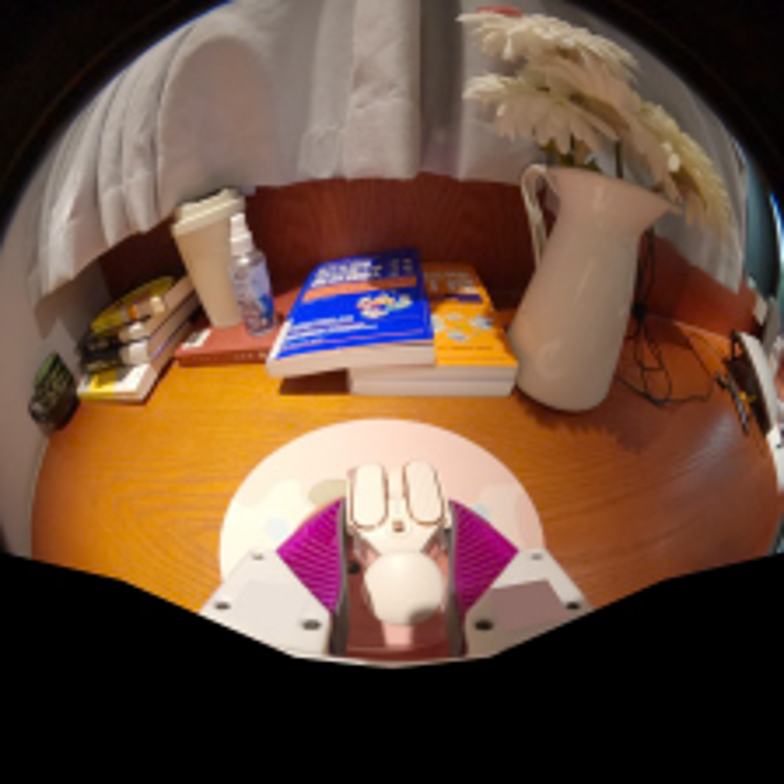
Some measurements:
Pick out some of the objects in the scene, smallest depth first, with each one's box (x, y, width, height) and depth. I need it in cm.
1. white ceramic pitcher: [508, 164, 168, 249], 23.3 cm
2. white round placemat: [220, 420, 322, 158], 23.8 cm
3. white paper cup: [172, 189, 73, 140], 24.6 cm
4. stacked book: [350, 262, 168, 134], 28.0 cm
5. clear spray bottle: [231, 214, 45, 122], 28.2 cm
6. orange book: [424, 262, 94, 116], 29.9 cm
7. blue book: [266, 248, 168, 130], 30.4 cm
8. red book: [175, 290, 123, 78], 33.0 cm

